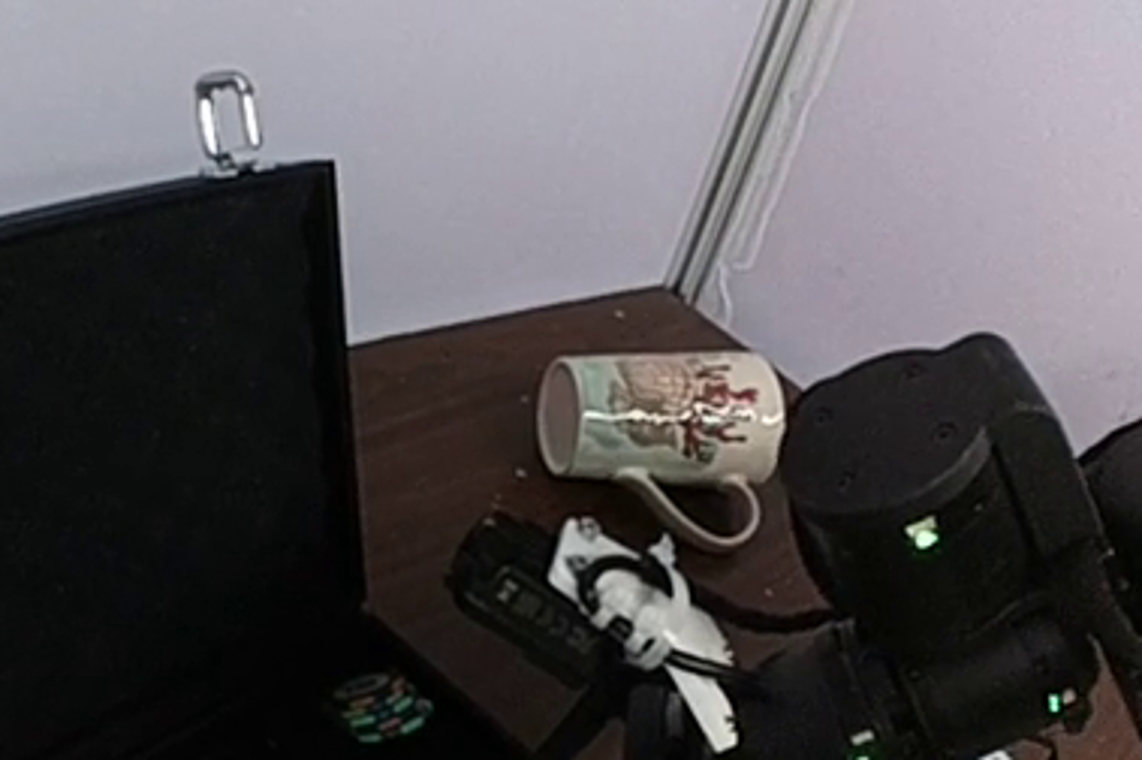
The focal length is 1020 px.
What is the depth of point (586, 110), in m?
0.724
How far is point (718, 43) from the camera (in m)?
0.763
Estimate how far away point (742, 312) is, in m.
0.933
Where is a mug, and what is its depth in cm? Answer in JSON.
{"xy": [688, 420], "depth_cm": 60.5}
